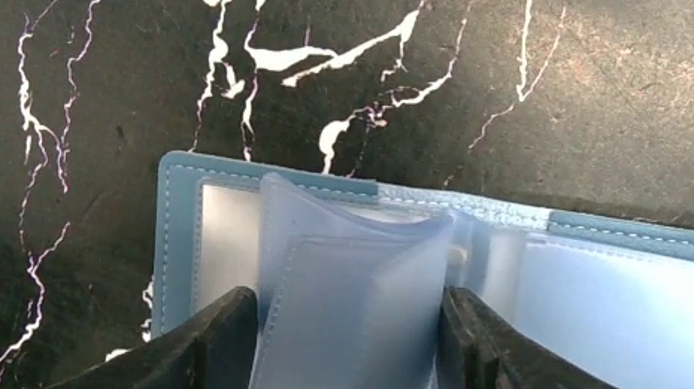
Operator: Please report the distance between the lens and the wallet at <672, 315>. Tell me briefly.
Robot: I'd say 5.6 inches.
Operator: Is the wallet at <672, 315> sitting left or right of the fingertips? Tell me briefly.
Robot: Going by the photo, right.
